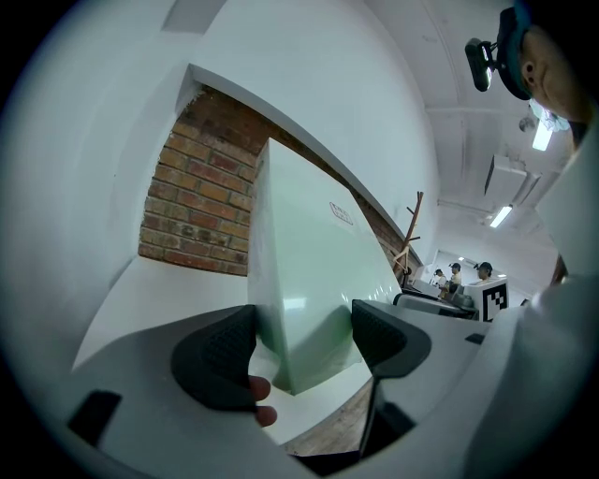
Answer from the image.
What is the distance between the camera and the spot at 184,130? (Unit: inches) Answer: 13
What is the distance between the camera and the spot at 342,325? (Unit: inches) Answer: 4
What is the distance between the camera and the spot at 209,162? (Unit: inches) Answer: 17
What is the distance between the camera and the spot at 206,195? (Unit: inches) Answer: 18
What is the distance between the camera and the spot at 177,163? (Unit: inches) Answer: 14
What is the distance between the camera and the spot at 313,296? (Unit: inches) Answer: 4
